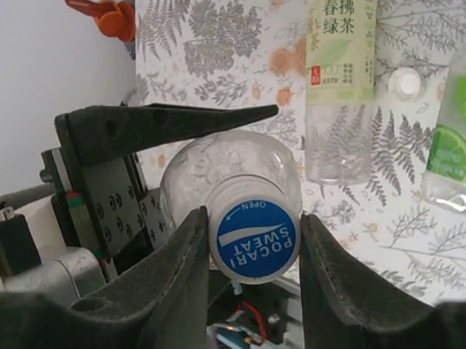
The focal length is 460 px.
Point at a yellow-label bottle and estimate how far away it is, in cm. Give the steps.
Pixel: (342, 17)
Edge pixels: (307, 65), (374, 66)
Apparent size = √((374 - 307)² + (66 - 65)²) = 67 px
Actual size ≈ 5.8 cm
Distance from the camera = focal length · actual size / apparent size = 460 · 5.8 / 67 = 39.8 cm
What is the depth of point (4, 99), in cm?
66.7
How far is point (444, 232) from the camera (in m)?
0.387
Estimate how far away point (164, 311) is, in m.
0.069
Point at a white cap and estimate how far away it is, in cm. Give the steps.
Pixel: (254, 222)
Edge pixels: (250, 177), (257, 282)
Apparent size = √((257 - 250)² + (282 - 177)²) = 105 px
Actual size ≈ 3.3 cm
Distance from the camera = focal length · actual size / apparent size = 460 · 3.3 / 105 = 14.5 cm
